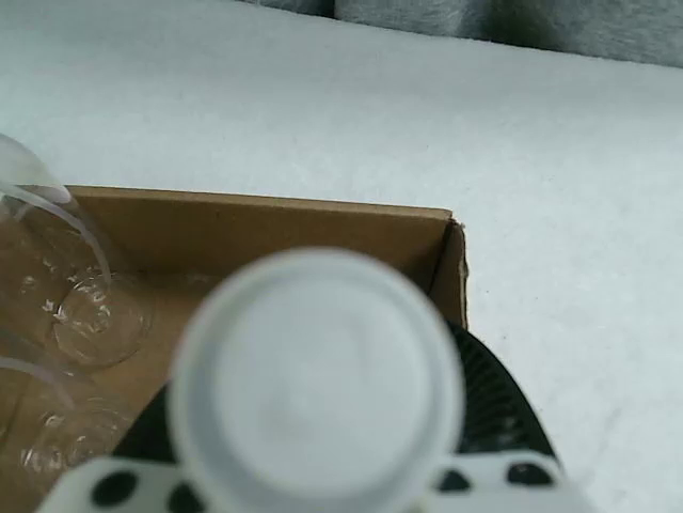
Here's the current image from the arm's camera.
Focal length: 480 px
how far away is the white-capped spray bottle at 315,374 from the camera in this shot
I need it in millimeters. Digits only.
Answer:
102
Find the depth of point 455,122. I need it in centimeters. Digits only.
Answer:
25.0
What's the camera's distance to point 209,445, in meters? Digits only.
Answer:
0.089
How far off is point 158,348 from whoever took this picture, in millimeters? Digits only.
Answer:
189
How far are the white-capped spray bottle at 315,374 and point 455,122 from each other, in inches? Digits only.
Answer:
7.3
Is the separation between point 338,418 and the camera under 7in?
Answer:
Yes
